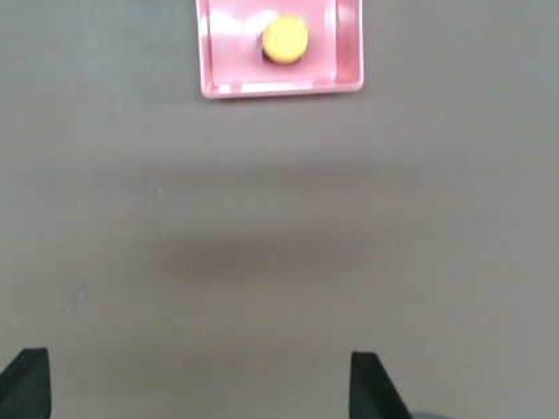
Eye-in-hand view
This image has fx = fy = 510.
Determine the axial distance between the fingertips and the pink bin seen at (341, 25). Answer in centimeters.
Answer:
35.2 cm
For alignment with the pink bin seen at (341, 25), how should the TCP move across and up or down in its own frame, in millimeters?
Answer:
114 mm right / 169 mm up
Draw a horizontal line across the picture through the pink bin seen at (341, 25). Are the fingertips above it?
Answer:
no
